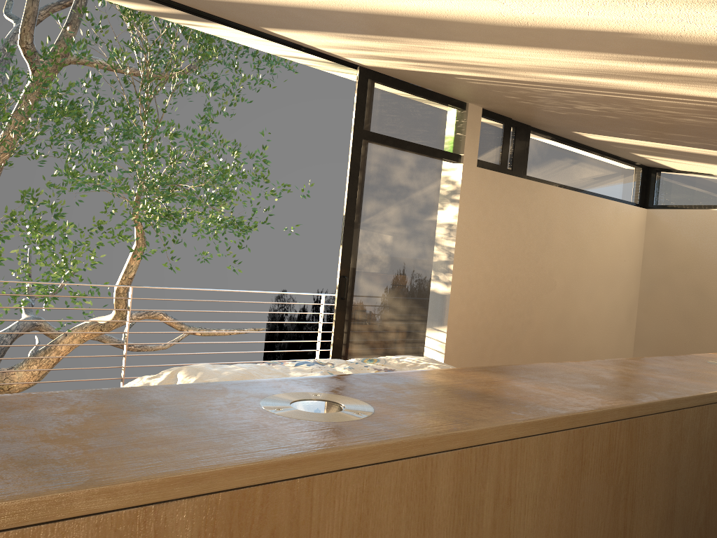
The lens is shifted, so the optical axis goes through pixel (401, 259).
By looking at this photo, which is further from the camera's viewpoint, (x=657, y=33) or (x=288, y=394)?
(x=657, y=33)

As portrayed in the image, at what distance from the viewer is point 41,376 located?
10.2m

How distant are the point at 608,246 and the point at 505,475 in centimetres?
610

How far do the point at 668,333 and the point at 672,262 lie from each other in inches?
30.1

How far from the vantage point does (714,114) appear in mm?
3573

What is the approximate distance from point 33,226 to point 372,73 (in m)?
4.43

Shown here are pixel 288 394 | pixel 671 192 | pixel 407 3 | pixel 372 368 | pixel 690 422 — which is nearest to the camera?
pixel 288 394

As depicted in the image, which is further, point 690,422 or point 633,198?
point 633,198

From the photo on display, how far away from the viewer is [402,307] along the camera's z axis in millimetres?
4763

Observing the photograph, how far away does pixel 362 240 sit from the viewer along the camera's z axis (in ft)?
14.7

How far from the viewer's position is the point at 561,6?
227 cm

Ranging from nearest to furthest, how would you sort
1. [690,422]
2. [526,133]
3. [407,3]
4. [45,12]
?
[690,422]
[407,3]
[526,133]
[45,12]

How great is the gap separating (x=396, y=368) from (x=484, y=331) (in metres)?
2.18

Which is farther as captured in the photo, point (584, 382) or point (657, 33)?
point (657, 33)

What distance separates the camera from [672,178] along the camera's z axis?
6843mm

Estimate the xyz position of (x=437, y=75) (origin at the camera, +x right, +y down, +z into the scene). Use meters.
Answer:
(0.24, -1.23, 4.12)

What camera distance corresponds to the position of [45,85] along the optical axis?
6837 millimetres

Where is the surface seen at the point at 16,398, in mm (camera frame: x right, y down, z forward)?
(-419, 151, 673)

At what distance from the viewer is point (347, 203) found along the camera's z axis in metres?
4.36

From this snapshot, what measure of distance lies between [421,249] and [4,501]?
14.6 feet

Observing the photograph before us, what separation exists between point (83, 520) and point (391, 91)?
14.3ft

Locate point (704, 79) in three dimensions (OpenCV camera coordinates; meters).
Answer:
(1.40, -0.83, 2.86)

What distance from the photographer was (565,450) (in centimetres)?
85
